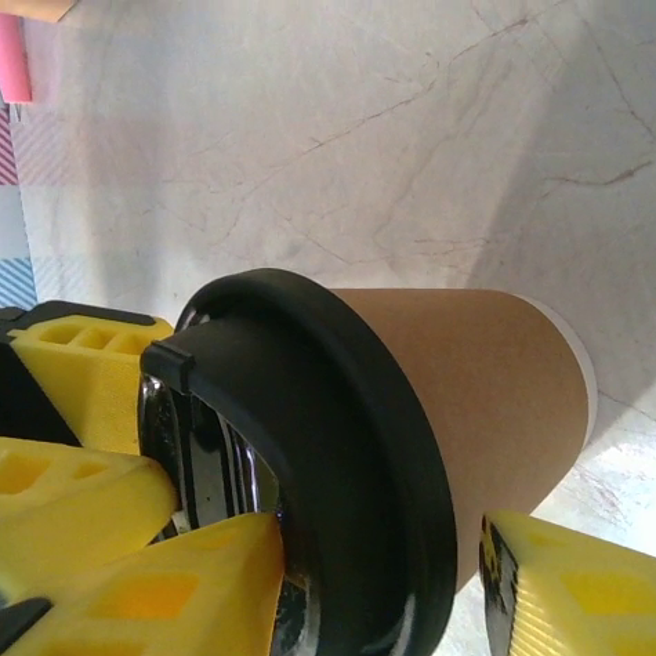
Input: Before grasping the lid seen at [348, 457], what lateral and vertical alignment move is needed?
Output: 0.2 in left / 0.7 in up
